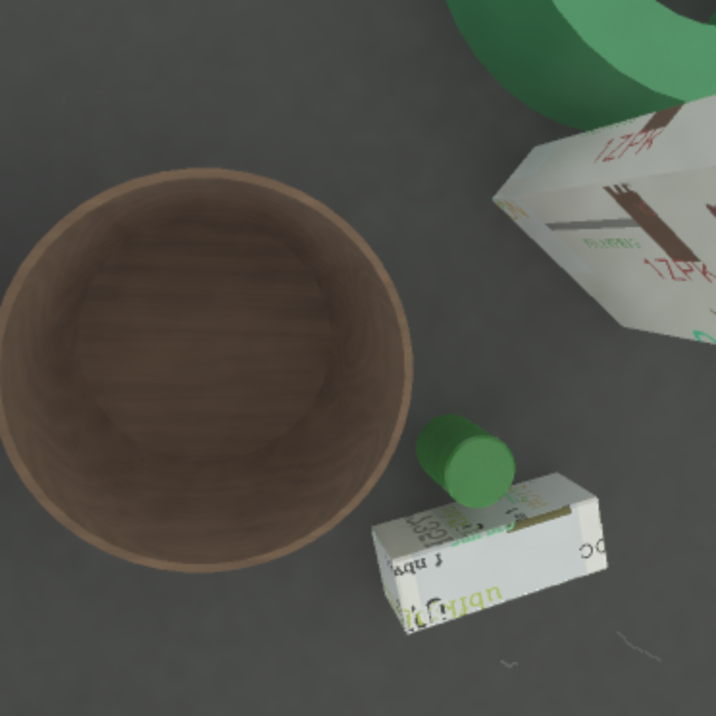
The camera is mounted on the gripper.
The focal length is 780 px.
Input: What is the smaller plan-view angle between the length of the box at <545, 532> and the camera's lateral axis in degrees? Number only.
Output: 12
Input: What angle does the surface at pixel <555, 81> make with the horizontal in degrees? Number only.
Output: 90
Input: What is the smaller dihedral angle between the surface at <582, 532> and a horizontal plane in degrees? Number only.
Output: 0
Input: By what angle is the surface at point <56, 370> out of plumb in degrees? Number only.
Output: 7
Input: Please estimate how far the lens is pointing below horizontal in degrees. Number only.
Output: 76
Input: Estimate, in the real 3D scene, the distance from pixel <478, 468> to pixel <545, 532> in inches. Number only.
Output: 1.1
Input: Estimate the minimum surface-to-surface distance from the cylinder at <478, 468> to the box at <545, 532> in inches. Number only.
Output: 0.3
